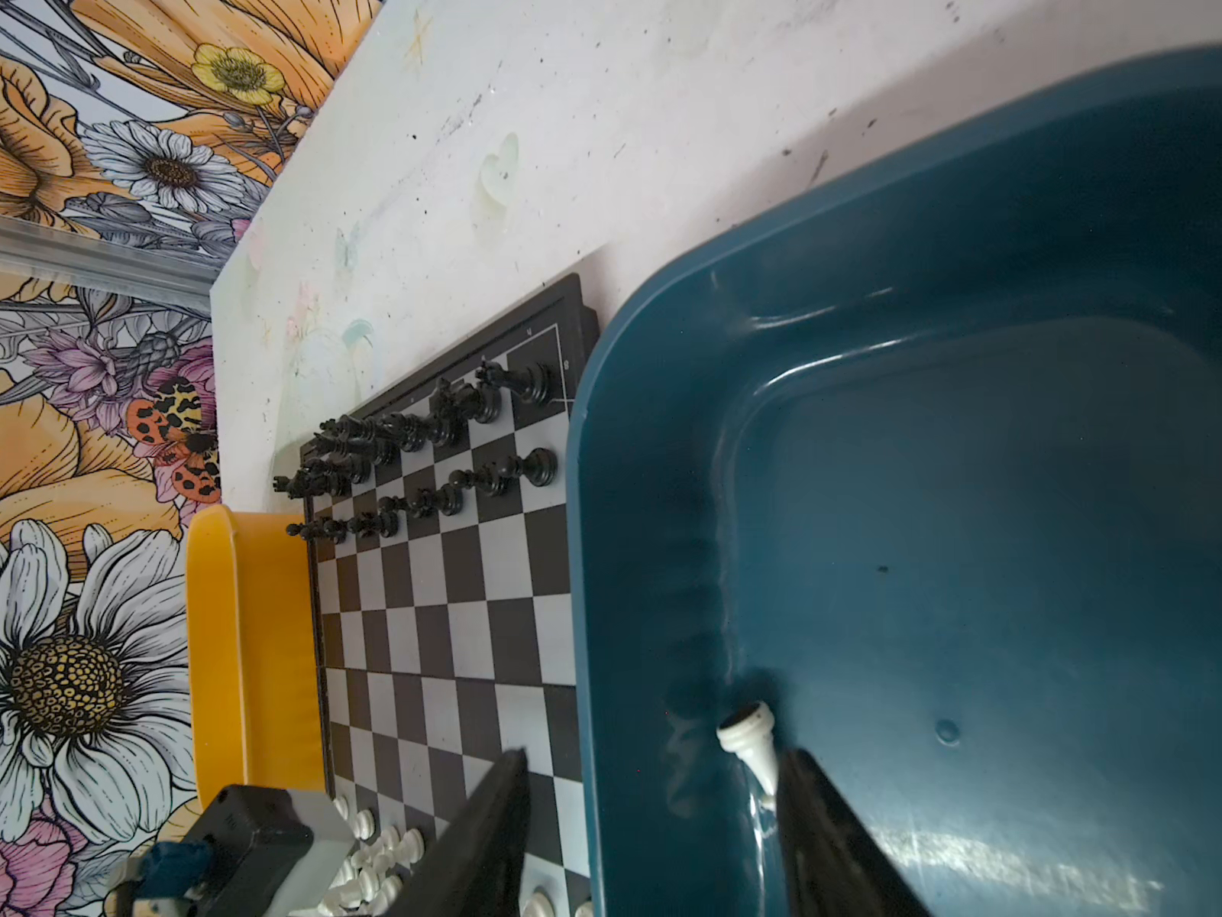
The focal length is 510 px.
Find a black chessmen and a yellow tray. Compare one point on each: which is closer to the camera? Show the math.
Black chessmen: pixel (525, 380), depth ≈ 21.6 cm
Yellow tray: pixel (250, 625), depth ≈ 36.4 cm
Depths: 21.6 < 36.4
Closer: black chessmen
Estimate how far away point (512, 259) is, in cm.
27.1
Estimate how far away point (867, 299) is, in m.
0.139
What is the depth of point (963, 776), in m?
0.143
